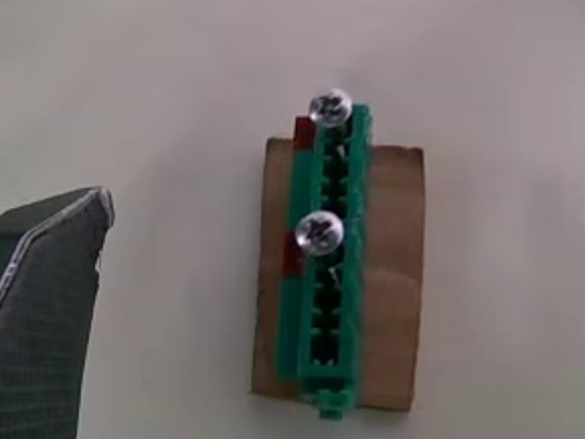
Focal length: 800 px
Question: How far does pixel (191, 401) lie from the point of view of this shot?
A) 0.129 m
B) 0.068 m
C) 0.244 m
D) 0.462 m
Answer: A

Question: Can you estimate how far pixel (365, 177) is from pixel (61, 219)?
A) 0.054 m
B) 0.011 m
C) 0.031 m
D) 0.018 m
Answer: A

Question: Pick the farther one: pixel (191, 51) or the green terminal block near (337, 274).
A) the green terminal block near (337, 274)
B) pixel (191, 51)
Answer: B

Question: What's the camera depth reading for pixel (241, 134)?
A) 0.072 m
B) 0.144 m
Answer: B

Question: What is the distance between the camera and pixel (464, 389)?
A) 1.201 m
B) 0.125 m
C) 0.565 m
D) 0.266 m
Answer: B

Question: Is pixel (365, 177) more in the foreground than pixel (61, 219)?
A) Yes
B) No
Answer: B

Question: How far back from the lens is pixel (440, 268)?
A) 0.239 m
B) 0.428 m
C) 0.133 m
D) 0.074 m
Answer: C

